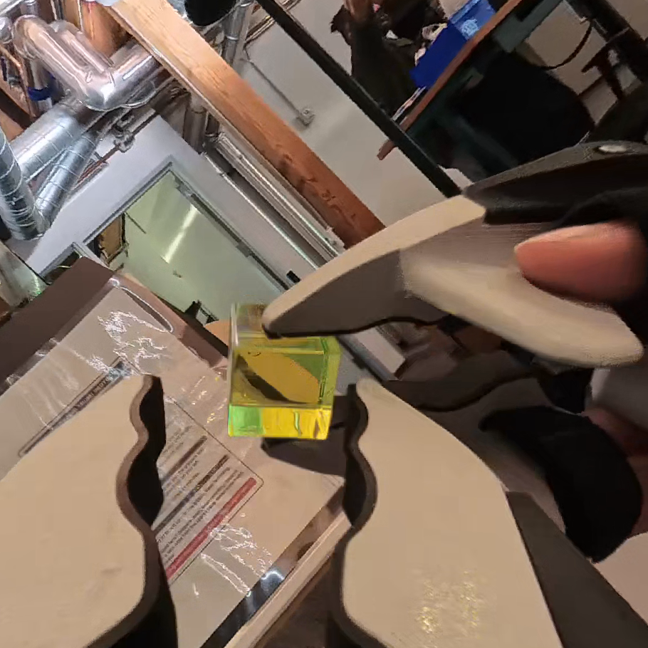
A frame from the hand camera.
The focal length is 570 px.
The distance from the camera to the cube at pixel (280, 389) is 0.133m.
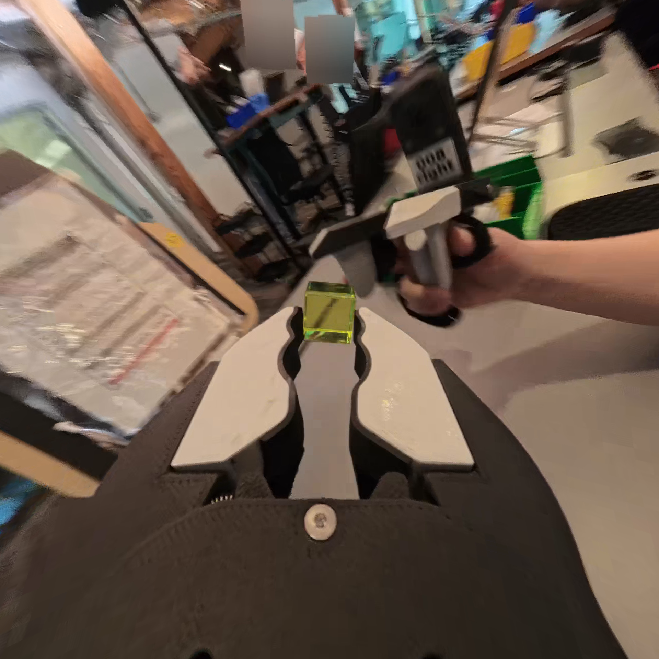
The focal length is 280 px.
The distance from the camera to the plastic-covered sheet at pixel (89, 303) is 0.357m.
